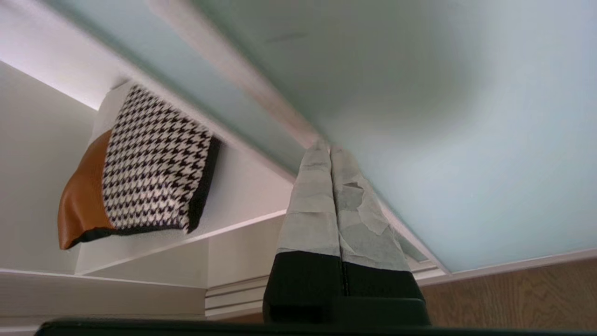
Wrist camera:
So how far away from us is the surface at (224, 213) in this picture? Roughly is fine. Answer in a sentence. Answer: Relative to the camera, the surface at (224, 213) sits at a depth of 542 millimetres.
Camera-to-surface at (87, 301) range? Roughly is fine. Answer in a sentence. Answer: In this image, the depth of the surface at (87, 301) is roughly 755 millimetres.
Estimate how far from the lens the surface at (235, 190) is. Roughly is fine. Answer in a sentence. Answer: From the viewpoint of this photo, the surface at (235, 190) is 549 millimetres away.
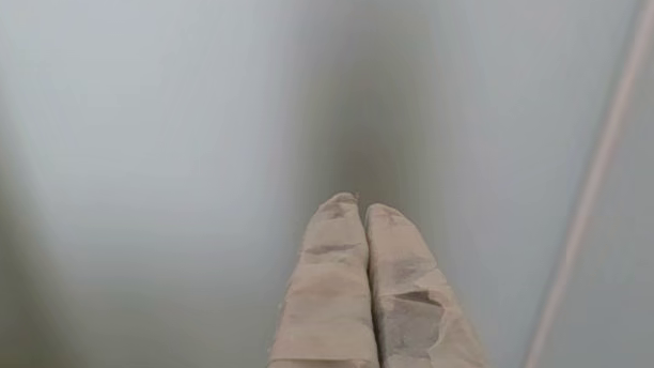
So how far away from us is the surface at (98, 93) in this picture? Roughly is fine. Answer in a sentence. Answer: Relative to the camera, the surface at (98, 93) sits at a depth of 582 millimetres.
Camera-to-surface at (181, 133) range? Roughly is fine. Answer in a sentence. Answer: In this image, the depth of the surface at (181, 133) is roughly 600 millimetres.
Estimate how far from the lens the surface at (136, 164) is. Roughly is fine. Answer in a sentence. Answer: From the viewpoint of this photo, the surface at (136, 164) is 618 millimetres away.
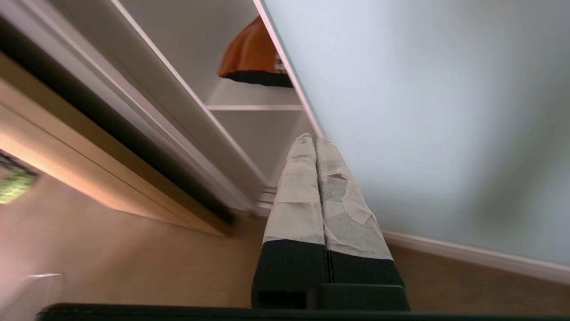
So how far away from us is the surface at (514, 89) in this picture? Roughly is fine. Answer in a sentence. Answer: Relative to the camera, the surface at (514, 89) sits at a depth of 337 millimetres.
Camera-to-surface at (552, 236) range? Roughly is fine. Answer in a sentence. Answer: In this image, the depth of the surface at (552, 236) is roughly 572 millimetres.
Estimate how far from the lens the surface at (461, 41) is. Roughly is fine. Answer in a sentence. Answer: From the viewpoint of this photo, the surface at (461, 41) is 315 millimetres away.
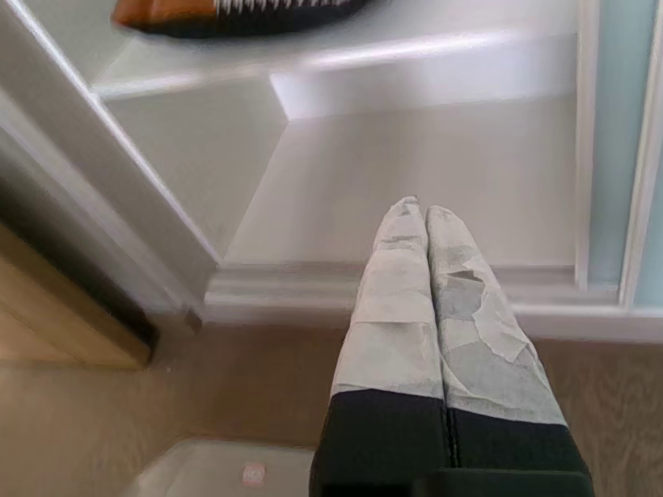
So how far away from us is the surface at (14, 298) in this picture? Roughly is fine. Answer in a sentence. Answer: Relative to the camera, the surface at (14, 298) sits at a depth of 991 millimetres.
Camera-to-surface at (451, 187) range? Roughly is fine. Answer in a sentence. Answer: In this image, the depth of the surface at (451, 187) is roughly 1062 millimetres.
Estimate how far from the lens the surface at (320, 289) is. Roughly is fine. Answer in a sentence. Answer: From the viewpoint of this photo, the surface at (320, 289) is 1012 millimetres away.
